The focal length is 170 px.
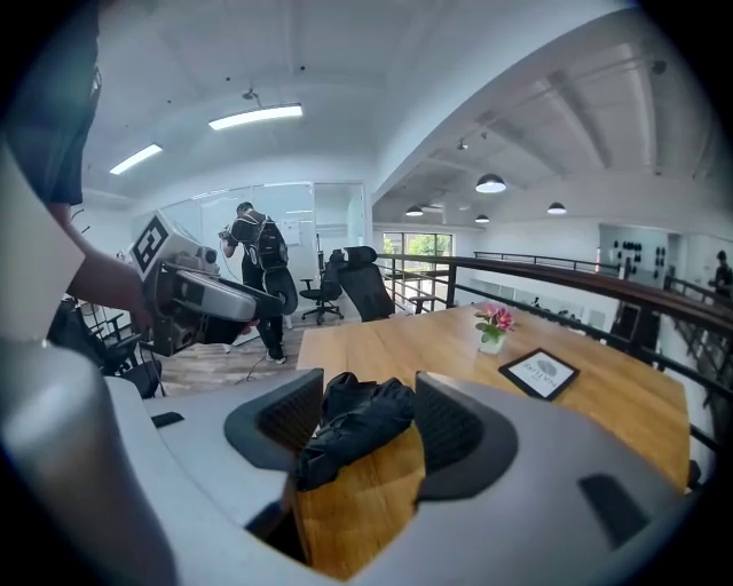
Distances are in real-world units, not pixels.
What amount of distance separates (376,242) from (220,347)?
546.1 cm

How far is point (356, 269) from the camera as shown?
1.45m

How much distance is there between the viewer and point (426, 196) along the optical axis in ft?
17.62

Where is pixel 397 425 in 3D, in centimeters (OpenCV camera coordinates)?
(4.4, 20.6, 22.1)

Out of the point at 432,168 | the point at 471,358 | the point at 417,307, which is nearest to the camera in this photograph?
the point at 471,358

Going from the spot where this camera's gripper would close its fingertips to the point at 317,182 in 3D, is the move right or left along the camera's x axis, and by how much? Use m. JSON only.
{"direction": "left", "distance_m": 0.907}

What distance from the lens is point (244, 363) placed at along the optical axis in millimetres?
1535

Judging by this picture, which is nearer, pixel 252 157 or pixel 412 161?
pixel 412 161

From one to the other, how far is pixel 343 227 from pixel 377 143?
5.644ft

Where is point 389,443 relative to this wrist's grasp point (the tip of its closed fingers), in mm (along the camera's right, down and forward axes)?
(42, 201, 123)

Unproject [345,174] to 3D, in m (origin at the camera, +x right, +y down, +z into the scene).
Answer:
(-0.433, -2.130, 2.820)

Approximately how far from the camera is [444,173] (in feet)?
14.51

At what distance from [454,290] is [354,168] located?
286.3 centimetres

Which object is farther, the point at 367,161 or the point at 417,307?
the point at 367,161

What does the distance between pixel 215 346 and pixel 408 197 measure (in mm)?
6379

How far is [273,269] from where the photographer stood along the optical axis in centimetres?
163.8

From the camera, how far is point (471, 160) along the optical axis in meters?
3.52

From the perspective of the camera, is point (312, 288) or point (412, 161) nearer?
point (412, 161)

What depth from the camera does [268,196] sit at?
259.4 centimetres

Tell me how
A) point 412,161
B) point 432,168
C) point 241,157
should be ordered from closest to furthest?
point 412,161, point 241,157, point 432,168

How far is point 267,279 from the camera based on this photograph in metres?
1.61

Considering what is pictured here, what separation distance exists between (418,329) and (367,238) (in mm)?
2841

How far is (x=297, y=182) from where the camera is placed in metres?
2.64

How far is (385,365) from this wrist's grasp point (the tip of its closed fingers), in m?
0.37

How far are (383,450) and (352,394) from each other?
0.355ft

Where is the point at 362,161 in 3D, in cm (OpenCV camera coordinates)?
(-12.0, -242.7, 282.9)

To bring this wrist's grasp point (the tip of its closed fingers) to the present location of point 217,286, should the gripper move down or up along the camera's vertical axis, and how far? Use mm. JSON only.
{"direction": "up", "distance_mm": 56}
